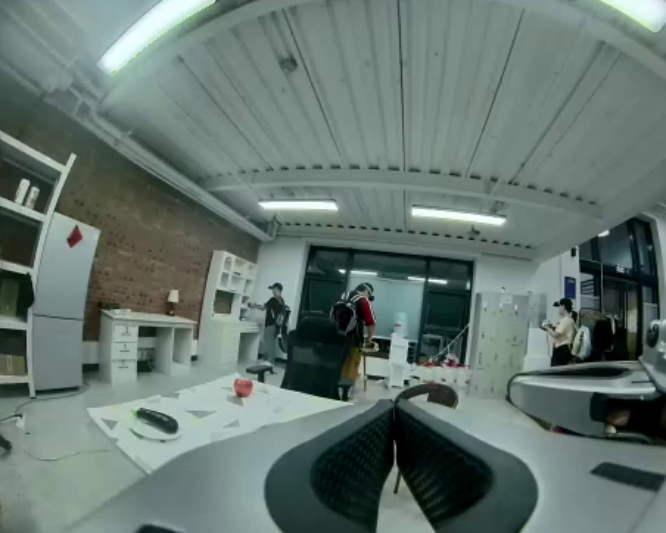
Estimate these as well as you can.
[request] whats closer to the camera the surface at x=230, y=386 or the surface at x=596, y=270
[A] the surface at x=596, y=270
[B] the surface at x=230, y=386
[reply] [B] the surface at x=230, y=386
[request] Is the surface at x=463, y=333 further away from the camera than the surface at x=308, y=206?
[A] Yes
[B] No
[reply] [A] Yes
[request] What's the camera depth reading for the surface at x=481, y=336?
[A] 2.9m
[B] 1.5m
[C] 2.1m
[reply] [A] 2.9m
